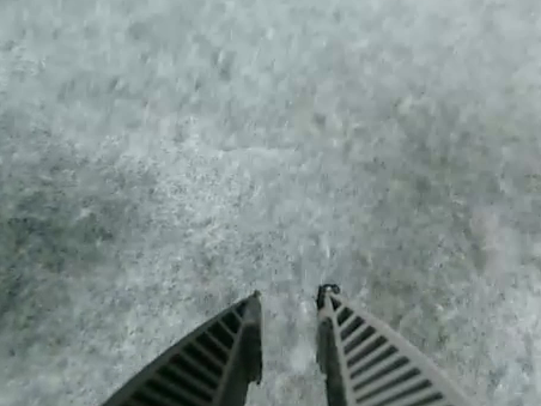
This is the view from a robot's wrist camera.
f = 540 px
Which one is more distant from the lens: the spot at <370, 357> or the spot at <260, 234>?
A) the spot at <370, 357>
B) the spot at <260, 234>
B)
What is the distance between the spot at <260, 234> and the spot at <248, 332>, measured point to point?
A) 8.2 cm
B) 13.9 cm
A)
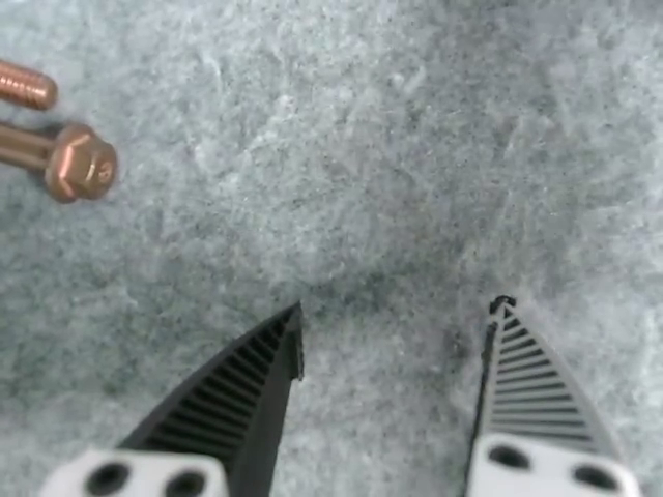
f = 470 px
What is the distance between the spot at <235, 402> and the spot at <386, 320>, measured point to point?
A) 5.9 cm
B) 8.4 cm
A)
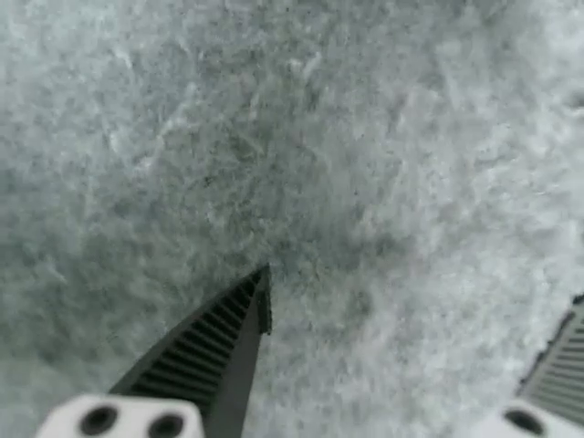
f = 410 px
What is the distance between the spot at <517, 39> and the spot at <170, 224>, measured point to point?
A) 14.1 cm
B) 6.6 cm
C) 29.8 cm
A)
